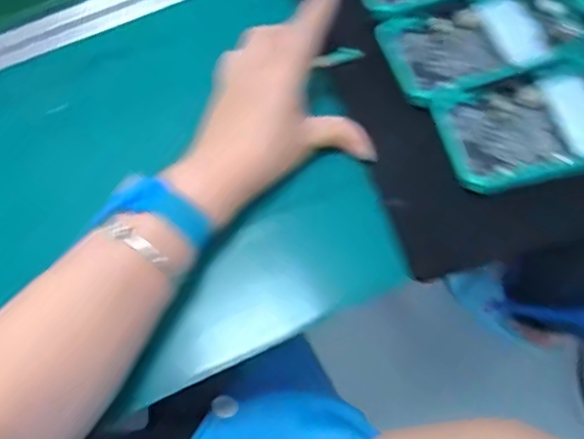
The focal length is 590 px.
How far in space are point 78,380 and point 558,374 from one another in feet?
3.356

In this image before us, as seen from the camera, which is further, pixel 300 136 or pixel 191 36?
pixel 191 36

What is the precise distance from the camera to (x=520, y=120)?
1.410 ft

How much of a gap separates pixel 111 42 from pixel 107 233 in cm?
20.9

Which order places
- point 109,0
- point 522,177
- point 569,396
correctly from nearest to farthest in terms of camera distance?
point 522,177 < point 109,0 < point 569,396

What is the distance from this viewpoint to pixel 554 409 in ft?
3.717

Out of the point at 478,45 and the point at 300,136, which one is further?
the point at 478,45

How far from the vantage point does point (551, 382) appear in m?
1.143

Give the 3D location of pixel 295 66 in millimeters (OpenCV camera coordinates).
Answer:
(3, -107, 409)

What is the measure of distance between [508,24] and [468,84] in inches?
2.81

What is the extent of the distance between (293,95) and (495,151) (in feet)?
0.492

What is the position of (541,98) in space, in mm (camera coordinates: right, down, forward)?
(181, -88, 431)

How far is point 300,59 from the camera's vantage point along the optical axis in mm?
413

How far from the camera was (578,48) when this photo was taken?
43.1 cm

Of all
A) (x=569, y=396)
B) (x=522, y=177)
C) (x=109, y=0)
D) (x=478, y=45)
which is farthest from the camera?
(x=569, y=396)

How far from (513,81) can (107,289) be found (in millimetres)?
322

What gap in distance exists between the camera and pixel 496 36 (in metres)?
0.463

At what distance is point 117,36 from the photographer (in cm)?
48.6

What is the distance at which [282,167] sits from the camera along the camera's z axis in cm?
41.5

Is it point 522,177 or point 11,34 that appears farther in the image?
point 11,34

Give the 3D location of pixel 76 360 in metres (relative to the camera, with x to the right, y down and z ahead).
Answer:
(-0.126, 0.083, 0.345)

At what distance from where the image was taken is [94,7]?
50.6 cm
